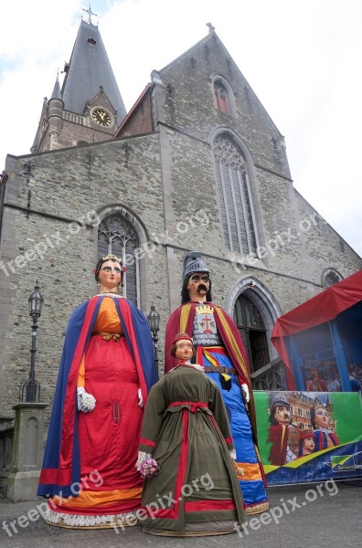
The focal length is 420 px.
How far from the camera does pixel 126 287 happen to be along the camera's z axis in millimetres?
11297

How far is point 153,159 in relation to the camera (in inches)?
522

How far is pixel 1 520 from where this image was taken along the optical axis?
3.83 meters

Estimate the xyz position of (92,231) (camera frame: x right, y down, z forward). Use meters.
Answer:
(-2.34, -1.13, 11.02)

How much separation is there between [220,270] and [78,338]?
9684 mm

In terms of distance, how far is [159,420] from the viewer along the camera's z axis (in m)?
3.21

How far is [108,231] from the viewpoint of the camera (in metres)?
11.6

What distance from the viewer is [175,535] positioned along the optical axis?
275cm

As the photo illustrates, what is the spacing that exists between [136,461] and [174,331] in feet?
4.18

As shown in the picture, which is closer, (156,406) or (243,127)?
(156,406)

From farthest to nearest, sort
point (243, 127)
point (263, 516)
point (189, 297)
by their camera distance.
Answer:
point (243, 127)
point (189, 297)
point (263, 516)

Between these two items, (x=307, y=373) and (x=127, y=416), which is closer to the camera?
(x=127, y=416)

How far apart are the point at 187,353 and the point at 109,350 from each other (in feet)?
2.50

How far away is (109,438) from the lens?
3385 mm

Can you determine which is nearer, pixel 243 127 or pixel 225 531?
pixel 225 531

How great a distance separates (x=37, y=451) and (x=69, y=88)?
30680 mm

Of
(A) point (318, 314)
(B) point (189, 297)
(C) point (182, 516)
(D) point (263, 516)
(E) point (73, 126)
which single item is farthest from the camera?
(E) point (73, 126)

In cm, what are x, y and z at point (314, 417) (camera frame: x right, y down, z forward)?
(180, 195, 564)

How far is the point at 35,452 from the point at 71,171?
24.8 feet

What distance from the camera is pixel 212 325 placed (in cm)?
407

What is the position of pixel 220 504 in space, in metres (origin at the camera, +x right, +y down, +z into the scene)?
(0.28, 1.61, 2.90)

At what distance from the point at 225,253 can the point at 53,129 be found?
18.9 metres

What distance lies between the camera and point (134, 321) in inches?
154
